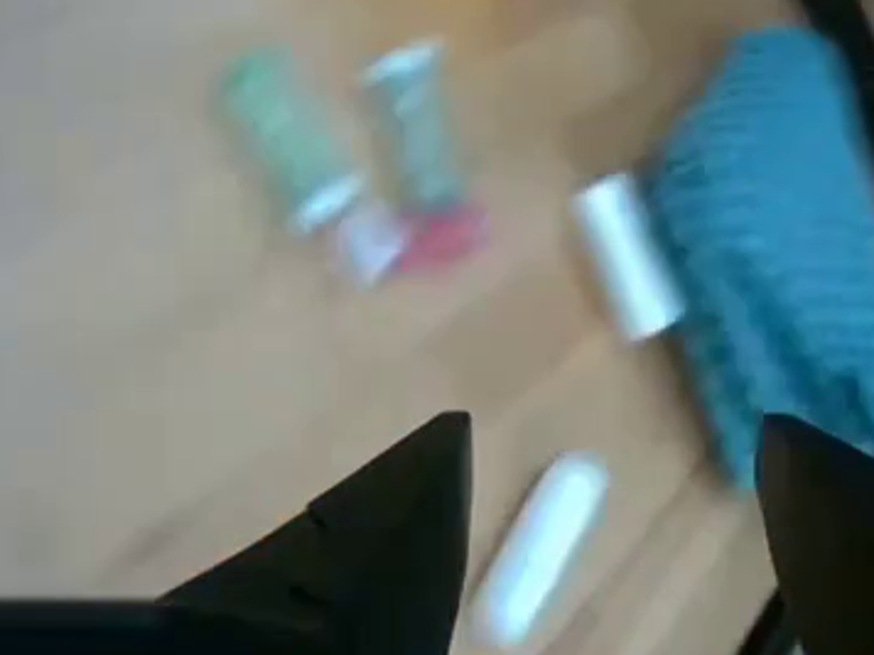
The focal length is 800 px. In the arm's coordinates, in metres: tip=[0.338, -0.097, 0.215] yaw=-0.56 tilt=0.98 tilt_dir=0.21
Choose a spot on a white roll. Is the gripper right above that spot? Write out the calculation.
White roll: at (629, 256)
Where the gripper would land: (84, 492)
Gap right in the image ≈ 0.223 m
Gap up in the image ≈ 0.123 m
Image right, in the arm's axes = (cos(yaw), sin(yaw)) = (cos(-0.56), sin(-0.56)) = (0.847, -0.531)
Image up, in the arm's axes = (-sin(yaw), cos(yaw)) = (0.531, 0.847)
Move = gap right * image right + gap up * image up = 0.223 * (0.847, -0.531) + 0.123 * (0.531, 0.847) = (0.254, -0.014) m
New position = tip + move = (0.338, -0.097) + (0.254, -0.014) = (0.592, -0.111) m
Distance to move = sqrt(0.254^2 + (-0.014)^2) = 0.254 m
Lined up (within 0.02 m)? 0.254 >= 0.02, so no
